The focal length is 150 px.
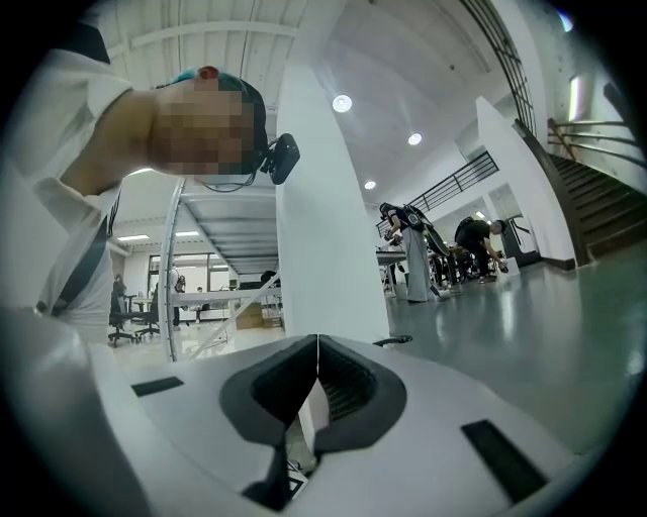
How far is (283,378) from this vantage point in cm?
6.5

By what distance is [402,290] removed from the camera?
7.353 feet

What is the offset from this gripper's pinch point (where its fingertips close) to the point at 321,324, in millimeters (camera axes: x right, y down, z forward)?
(11, 91, 217)

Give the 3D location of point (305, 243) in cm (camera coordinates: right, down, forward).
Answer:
(-3.5, -3.9, 36.2)

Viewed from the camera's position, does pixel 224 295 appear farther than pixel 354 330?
Yes

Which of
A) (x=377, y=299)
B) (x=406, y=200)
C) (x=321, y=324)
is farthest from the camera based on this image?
(x=406, y=200)

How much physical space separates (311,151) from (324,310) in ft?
1.642

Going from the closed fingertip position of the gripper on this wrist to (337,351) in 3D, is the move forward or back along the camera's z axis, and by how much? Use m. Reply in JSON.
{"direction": "back", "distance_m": 0.027}

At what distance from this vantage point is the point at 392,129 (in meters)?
3.773

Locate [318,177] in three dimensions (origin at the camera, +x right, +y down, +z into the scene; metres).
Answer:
(-0.004, -0.254, 0.434)

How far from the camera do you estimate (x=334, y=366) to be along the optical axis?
0.081m

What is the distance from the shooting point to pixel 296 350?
3.12 inches

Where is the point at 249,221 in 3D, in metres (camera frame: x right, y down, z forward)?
(-0.410, -0.222, 0.820)

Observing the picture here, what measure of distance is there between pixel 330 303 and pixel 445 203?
615.0 centimetres

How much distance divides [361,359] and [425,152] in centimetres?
712.7

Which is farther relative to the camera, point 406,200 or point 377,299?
point 406,200

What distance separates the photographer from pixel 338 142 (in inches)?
20.46

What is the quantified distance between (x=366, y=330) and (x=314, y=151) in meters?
0.577

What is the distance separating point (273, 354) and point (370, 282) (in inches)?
14.38

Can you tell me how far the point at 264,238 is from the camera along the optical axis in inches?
43.12

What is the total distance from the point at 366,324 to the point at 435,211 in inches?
247.30

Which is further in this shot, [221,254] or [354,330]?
[221,254]

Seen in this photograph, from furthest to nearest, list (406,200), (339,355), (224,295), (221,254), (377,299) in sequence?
(406,200)
(221,254)
(224,295)
(377,299)
(339,355)

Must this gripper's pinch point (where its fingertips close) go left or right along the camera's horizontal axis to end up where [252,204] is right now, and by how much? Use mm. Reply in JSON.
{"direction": "left", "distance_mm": 314}

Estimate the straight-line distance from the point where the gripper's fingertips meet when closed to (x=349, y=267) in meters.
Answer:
0.295

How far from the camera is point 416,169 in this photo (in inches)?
198.18

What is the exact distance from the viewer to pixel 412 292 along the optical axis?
1751mm
